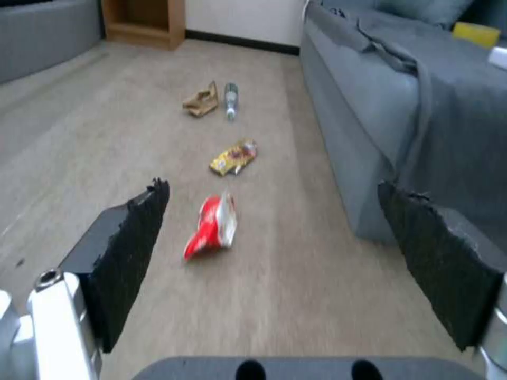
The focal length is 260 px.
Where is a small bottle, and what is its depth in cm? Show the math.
Position in the image: (231, 96)
Endpoints: (231, 83), (231, 121)
Size in pixels = 121 − 83 = 38 px
True size ≈ 14.5 cm
Distance = focal length × true size ÷ size in pixels = 260 × 14.5 ÷ 38 = 99.2 cm
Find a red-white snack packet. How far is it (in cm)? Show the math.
Position in the image: (217, 225)
Endpoints: (198, 222), (233, 236)
Size in pixels = √((233 − 198)² + (236 − 222)²) = 38 px
True size ≈ 7.9 cm
Distance = focal length × true size ÷ size in pixels = 260 × 7.9 ÷ 38 = 54.1 cm
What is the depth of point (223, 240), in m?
0.527
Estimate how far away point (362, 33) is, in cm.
68.3
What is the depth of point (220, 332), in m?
0.429
